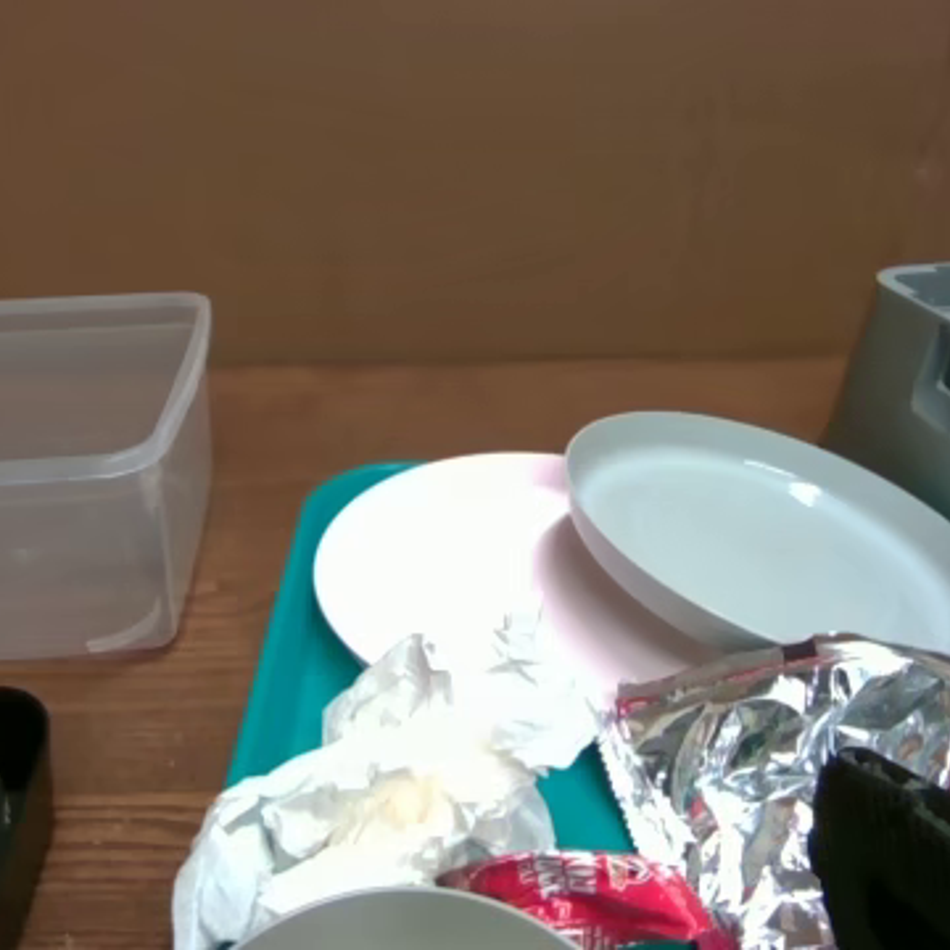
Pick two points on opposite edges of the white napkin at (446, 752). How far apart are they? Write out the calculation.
Real span ≈ 11.8 cm
Opposite edges: (205, 824), (597, 708)
Span in the image = √((597 − 205)² + (824 − 708)²) = 409 px
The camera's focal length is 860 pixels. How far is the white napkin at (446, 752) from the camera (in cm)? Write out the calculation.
Distance = focal length × real span / span in the image = 860 × 11.8 / 409 = 24.8 cm
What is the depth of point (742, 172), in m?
0.562
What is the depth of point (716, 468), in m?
0.431
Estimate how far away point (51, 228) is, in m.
0.595
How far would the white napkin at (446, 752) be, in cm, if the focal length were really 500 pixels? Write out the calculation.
Distance = focal length × real span / span in the image = 500 × 11.8 / 409 = 14.4 cm
